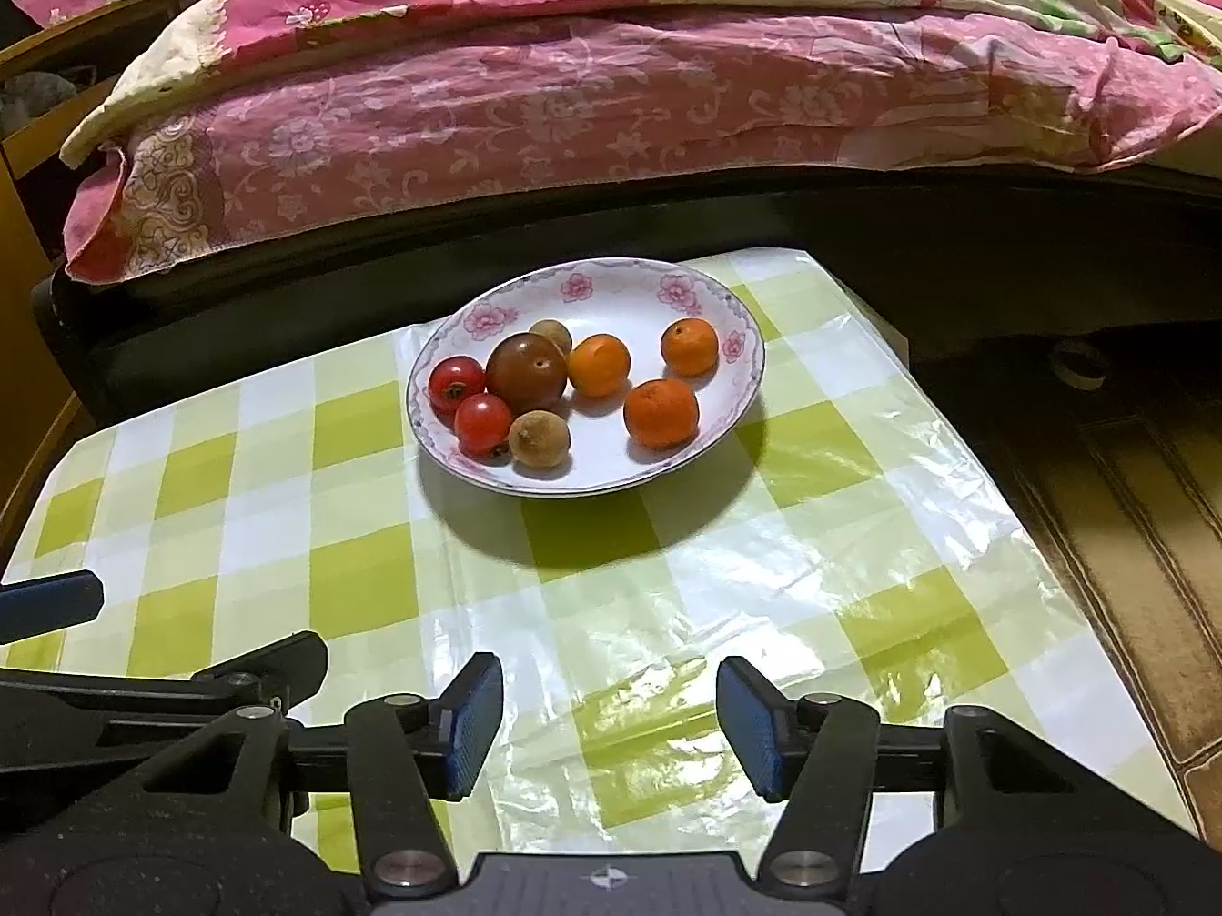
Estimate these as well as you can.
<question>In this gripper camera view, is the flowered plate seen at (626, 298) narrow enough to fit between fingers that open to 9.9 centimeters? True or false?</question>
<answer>False</answer>
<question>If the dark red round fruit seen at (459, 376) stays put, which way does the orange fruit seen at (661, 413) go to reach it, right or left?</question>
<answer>left</answer>
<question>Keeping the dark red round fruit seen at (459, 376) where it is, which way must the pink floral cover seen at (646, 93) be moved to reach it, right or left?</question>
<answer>left</answer>
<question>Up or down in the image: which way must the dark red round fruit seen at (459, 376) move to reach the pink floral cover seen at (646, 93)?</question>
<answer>up</answer>
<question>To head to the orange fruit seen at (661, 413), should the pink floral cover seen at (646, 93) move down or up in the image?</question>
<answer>down</answer>
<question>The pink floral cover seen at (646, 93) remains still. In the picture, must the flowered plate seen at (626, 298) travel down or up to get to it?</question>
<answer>up</answer>
